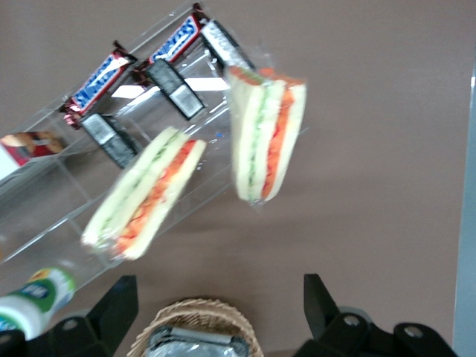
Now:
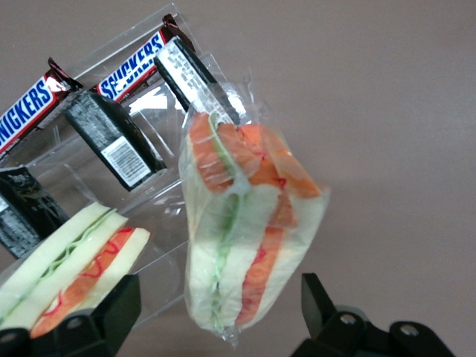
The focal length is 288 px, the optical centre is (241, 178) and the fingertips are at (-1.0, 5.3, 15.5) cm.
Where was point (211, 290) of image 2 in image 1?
[252, 157]
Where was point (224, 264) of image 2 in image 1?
[260, 135]
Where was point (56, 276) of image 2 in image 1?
[160, 161]
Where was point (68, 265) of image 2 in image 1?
[165, 156]
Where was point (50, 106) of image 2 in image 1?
[117, 75]
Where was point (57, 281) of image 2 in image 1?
[161, 163]
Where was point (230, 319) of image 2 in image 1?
[259, 185]
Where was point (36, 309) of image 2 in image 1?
[154, 176]
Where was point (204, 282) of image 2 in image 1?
[248, 151]
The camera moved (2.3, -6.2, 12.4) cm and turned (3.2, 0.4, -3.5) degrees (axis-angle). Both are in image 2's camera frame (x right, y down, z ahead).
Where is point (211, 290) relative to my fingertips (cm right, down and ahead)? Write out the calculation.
Same point in image 1: (252, 157)
Lens distortion: small
With the camera's turn undone = (252, 157) rotated by (-3.2, -0.4, 3.5) degrees = (251, 174)
Parallax in y = 174 - 290 = -116 px
Pixels from centre = 174 - 178 = -4 px
Depth = (focal length · move down - pixels from centre · move ahead) / parallax = (288 · (-6.2) - (-4) · 12.4) / (-116) = (-1785.6 - (-49.6)) / (-116) = -1736 / (-116) = 15.0 cm
Right of the camera = (x - centre x) · depth / focal length = (211 - 241) · 15.0 / 288 = -1.6 cm
Down from the camera = (y - centre y) · depth / focal length = (290 - 178) · 15.0 / 288 = 5.8 cm
From the fingertips = (right, down, depth) - fingertips = (-1.6, 5.8, 15.0) - (-1.0, 5.3, 15.5) = (-0.6, 0.5, -0.5) cm
Between the fingers? yes
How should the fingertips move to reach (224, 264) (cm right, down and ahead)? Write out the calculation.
Same point in image 1: (260, 135)
Lens distortion: small
With the camera's turn undone = (260, 135) rotated by (-3.2, -0.4, 3.5) degrees = (260, 152)
Parallax in y = 152 - 264 = -112 px
Pixels from centre = 152 - 178 = -26 px
Depth = (focal length · move down - pixels from centre · move ahead) / parallax = (288 · (-6.2) - (-26) · 12.4) / (-112) = (-1785.6 - (-322.4)) / (-112) = -1463.2 / (-112) = 13.1 cm
Right of the camera = (x - centre x) · depth / focal length = (224 - 241) · 13.1 / 288 = -0.8 cm
Down from the camera = (y - centre y) · depth / focal length = (264 - 178) · 13.1 / 288 = 3.9 cm
From the fingertips = (right, down, depth) - fingertips = (-0.8, 3.9, 13.1) - (-1.0, 5.3, 15.5) = (0.2, -1.4, -2.4) cm
Between the fingers? maybe
